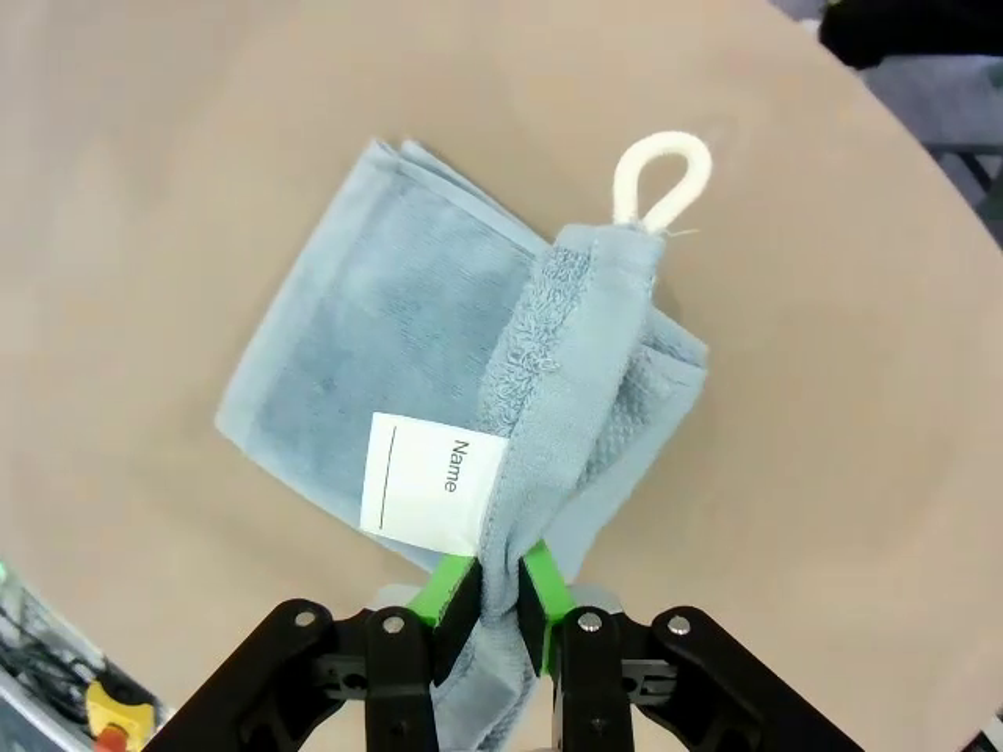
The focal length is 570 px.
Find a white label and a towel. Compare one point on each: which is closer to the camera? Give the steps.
White label: at (430, 470), depth ≈ 12.2 cm
Towel: at (423, 306), depth ≈ 25.8 cm
Depths: 12.2 < 25.8
Answer: white label
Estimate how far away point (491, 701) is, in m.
0.14
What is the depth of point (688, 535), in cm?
27.8
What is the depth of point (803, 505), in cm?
27.2
